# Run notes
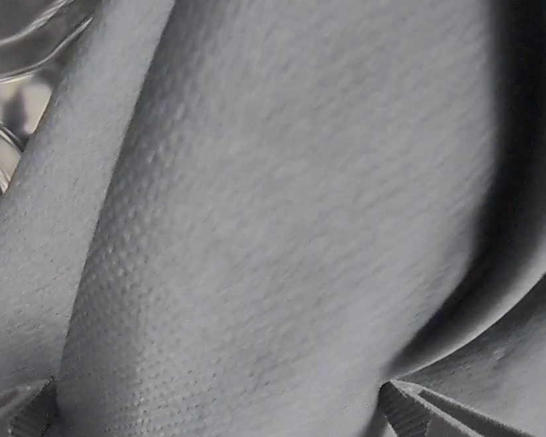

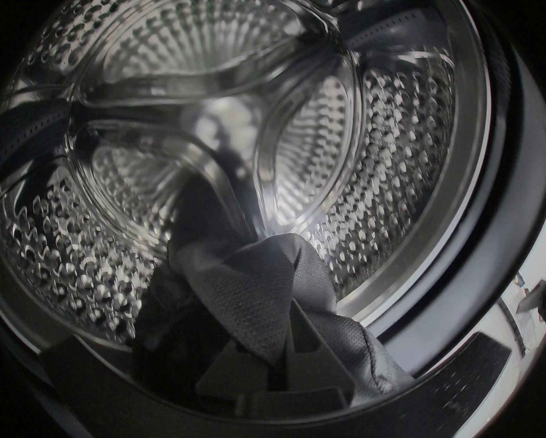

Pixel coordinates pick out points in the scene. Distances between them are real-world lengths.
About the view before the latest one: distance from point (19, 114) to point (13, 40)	8.5 cm
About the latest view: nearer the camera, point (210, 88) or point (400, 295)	point (400, 295)
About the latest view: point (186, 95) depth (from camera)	13.2 cm
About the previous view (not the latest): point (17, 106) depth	30.4 cm
